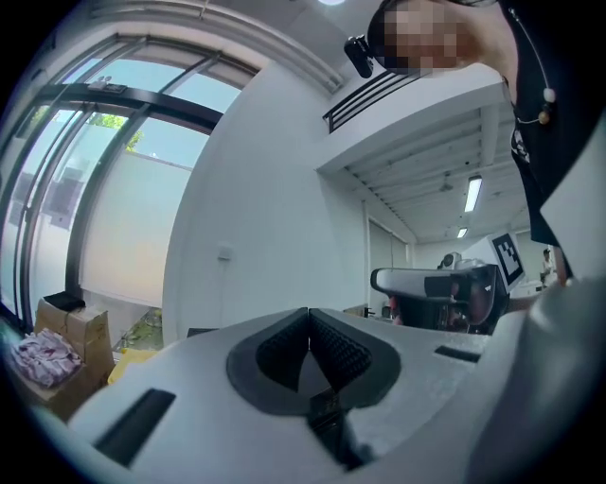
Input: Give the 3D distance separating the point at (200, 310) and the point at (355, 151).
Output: 1.93 meters
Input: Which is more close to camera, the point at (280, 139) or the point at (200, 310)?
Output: The point at (200, 310)
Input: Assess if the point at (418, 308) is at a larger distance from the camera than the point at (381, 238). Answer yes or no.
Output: No
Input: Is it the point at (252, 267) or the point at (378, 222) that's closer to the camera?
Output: The point at (252, 267)
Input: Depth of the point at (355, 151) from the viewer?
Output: 1.33 meters
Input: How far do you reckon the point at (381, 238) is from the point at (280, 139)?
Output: 2.71 meters
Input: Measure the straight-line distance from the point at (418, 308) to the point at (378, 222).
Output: 2.97 meters
